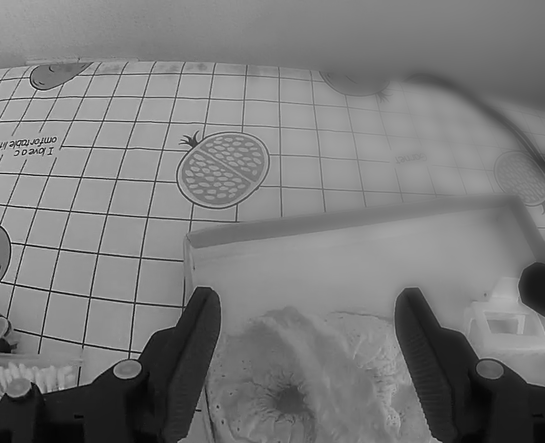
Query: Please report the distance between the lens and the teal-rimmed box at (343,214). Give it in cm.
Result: 23.8
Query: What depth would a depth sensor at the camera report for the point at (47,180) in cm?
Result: 25.3
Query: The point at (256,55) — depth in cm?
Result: 40.5
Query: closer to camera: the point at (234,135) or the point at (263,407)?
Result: point at (263,407)
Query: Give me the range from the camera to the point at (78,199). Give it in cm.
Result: 25.2
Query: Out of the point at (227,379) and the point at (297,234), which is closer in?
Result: point at (227,379)
